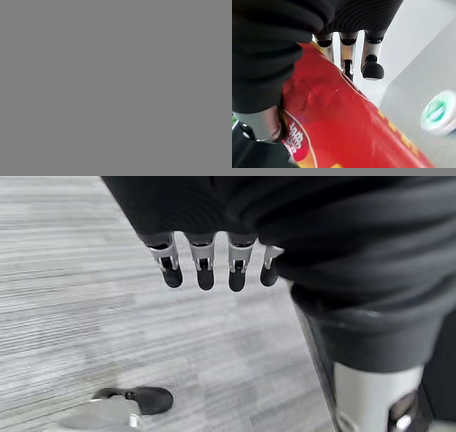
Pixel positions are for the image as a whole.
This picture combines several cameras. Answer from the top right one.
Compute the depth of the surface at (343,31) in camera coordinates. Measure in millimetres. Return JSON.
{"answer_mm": 92}
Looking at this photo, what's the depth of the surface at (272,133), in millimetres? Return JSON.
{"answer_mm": 80}
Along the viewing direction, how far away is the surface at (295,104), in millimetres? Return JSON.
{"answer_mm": 84}
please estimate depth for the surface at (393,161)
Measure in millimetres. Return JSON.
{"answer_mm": 81}
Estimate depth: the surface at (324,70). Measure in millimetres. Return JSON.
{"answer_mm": 99}
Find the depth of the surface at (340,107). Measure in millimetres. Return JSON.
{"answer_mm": 86}
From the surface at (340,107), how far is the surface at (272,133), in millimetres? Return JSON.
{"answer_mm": 47}
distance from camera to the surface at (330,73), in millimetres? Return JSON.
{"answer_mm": 99}
